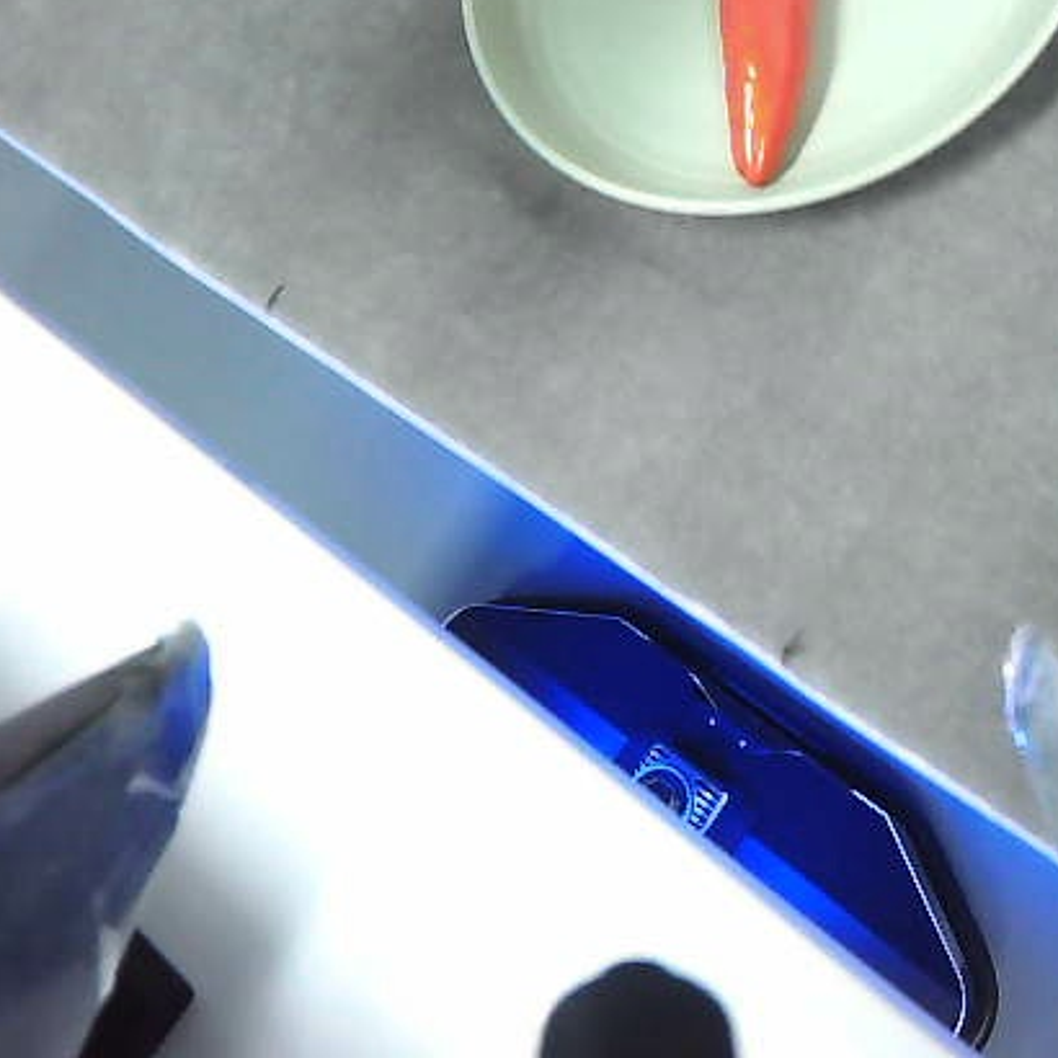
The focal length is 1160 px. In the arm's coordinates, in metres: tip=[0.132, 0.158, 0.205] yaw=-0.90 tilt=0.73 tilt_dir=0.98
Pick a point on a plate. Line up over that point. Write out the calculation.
Plate: at (599, 1)
Where the gripper would land: (809, 754)
Gap right in the picture ≈ -0.059 m
Gap up in the picture ≈ 0.247 m
Picture right, in the arm's axes = (cos(yaw), sin(yaw)) = (cos(-0.90), sin(-0.90)) = (0.622, -0.783)
Picture up, in the arm's axes = (-sin(yaw), cos(yaw)) = (0.783, 0.622)
Move = gap right · picture right + gap up · picture up = -0.059 · (0.622, -0.783) + 0.247 · (0.783, 0.622) = (0.157, 0.200) m
New position = tip + move = (0.132, 0.158) + (0.157, 0.200) = (0.289, 0.358) m
Length of the move = √(0.157² + 0.200²) = 0.254 m
Lined up to begin with (within 0.02 m)? 0.254 ≥ 0.02, so no
